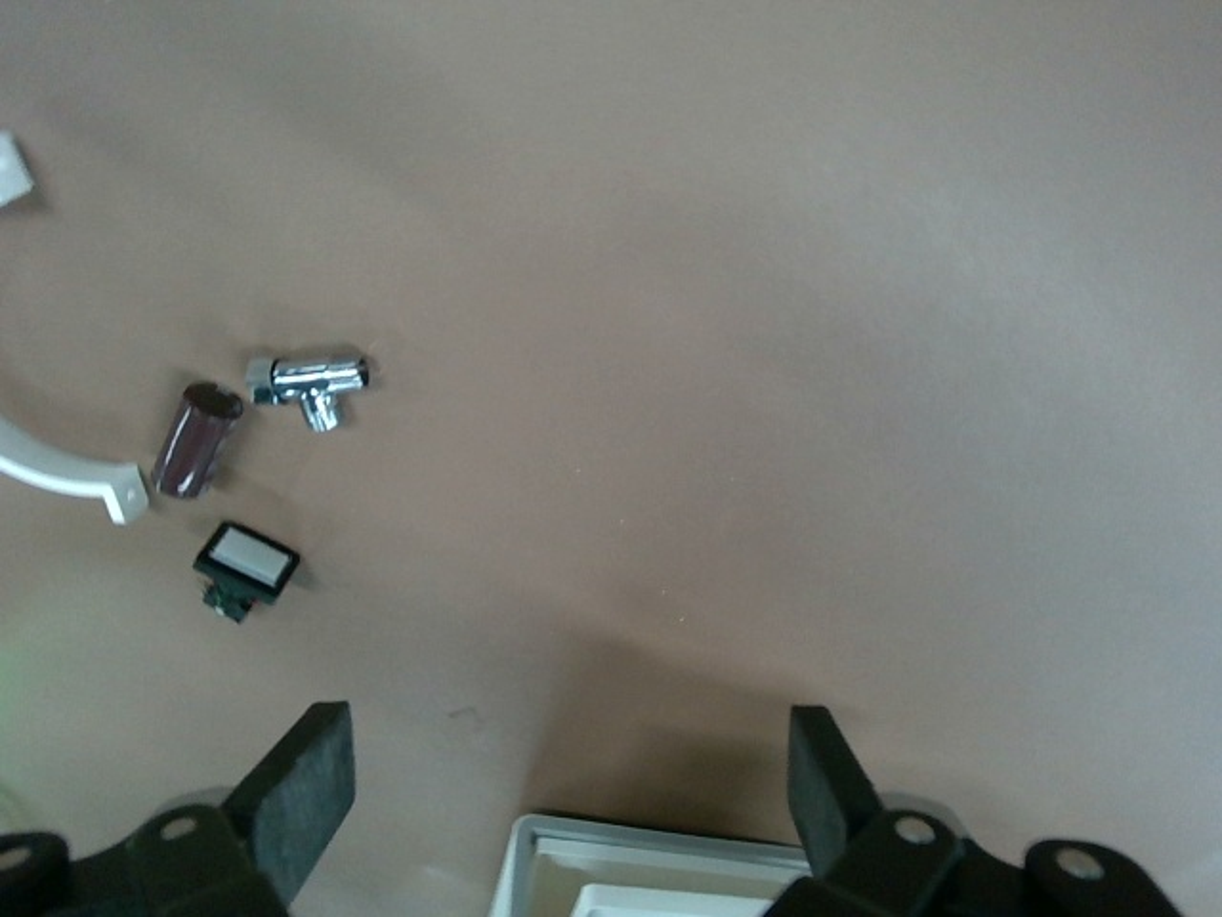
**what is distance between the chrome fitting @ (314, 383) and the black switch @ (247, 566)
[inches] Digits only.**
5

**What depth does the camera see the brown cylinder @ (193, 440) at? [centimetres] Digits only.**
39

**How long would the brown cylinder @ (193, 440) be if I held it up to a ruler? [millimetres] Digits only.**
67

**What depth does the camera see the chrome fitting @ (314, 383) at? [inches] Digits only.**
15

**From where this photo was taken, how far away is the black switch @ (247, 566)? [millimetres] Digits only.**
425

